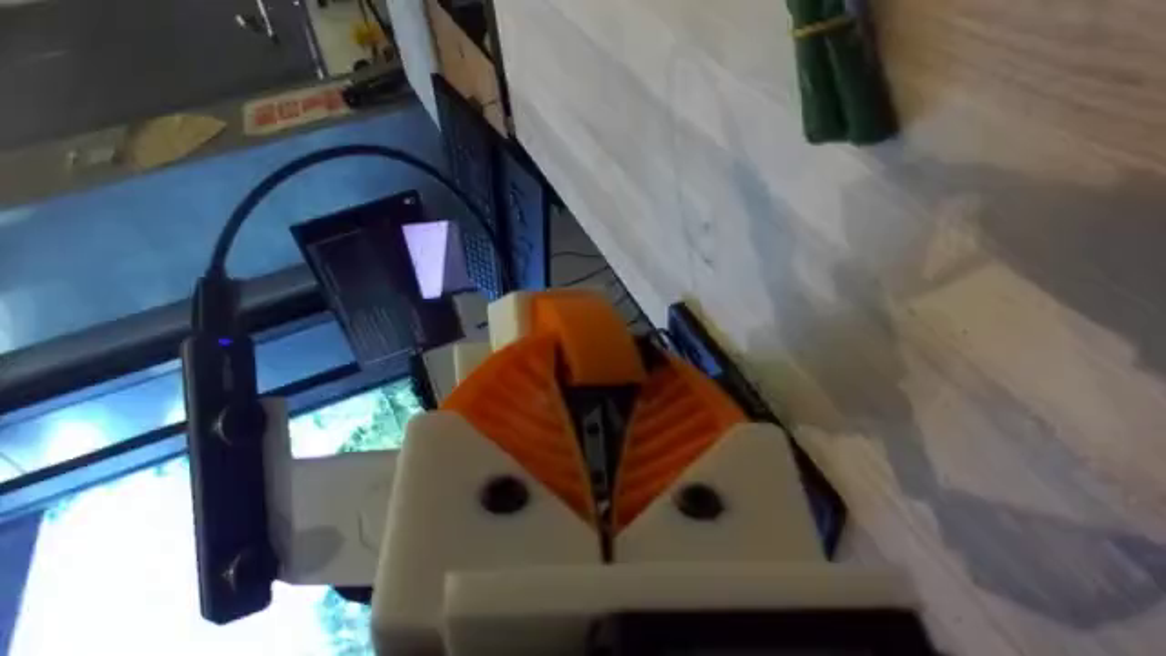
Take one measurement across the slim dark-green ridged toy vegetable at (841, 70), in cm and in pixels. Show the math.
Actual size ≈ 3.0 cm
Edges: (798, 76), (879, 65)
Size in the image = √((879 - 798)² + (76 - 65)²) = 82 px
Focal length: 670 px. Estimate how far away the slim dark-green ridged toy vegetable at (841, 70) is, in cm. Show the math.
Distance from the camera = focal length · actual size / size in the image = 670 · 3.0 / 82 = 24.5 cm
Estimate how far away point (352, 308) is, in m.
2.13
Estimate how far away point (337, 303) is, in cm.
209.7
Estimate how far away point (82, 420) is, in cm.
317.2
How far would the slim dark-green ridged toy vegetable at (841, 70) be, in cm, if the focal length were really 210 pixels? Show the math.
Distance from the camera = focal length · actual size / size in the image = 210 · 3.0 / 82 = 7.7 cm
